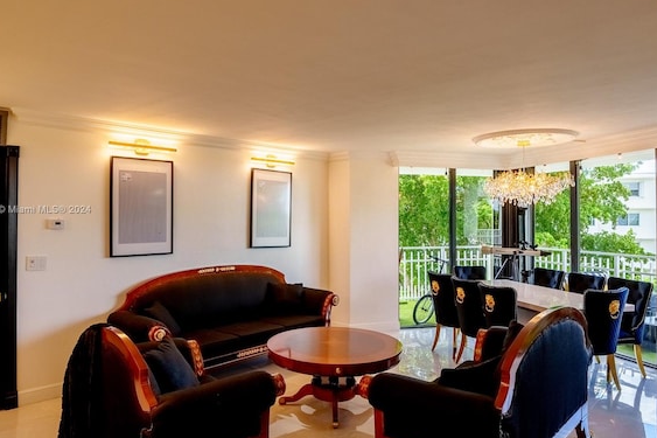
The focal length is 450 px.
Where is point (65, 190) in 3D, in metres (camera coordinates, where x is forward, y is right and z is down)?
(3.82, -2.30, -0.25)

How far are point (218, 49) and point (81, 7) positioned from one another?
653 millimetres

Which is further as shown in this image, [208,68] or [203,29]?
[208,68]

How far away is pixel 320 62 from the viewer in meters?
2.44

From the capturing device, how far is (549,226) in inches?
241

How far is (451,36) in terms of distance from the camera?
2.09 meters

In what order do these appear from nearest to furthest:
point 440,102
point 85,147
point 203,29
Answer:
point 203,29
point 440,102
point 85,147

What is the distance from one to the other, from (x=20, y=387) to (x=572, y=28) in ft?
14.9

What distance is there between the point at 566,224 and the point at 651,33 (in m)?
4.10

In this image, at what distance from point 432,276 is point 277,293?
5.68 ft

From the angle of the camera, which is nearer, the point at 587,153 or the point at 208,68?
the point at 208,68

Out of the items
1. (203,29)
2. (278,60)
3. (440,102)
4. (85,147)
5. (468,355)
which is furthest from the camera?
(468,355)

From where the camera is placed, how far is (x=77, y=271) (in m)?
3.90

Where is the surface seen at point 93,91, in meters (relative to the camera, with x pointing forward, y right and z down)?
(3.03, -1.63, -0.89)

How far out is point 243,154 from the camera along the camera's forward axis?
5.16 metres

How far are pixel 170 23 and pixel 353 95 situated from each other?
1.48 metres

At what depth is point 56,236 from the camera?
148 inches

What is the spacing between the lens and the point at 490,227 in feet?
21.7

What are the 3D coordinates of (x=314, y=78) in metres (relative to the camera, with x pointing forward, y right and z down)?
(2.75, -0.09, -0.87)

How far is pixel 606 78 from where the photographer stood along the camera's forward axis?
9.09 feet

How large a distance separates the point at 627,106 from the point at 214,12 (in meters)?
3.25

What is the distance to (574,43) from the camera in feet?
7.22

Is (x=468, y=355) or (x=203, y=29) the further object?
(x=468, y=355)
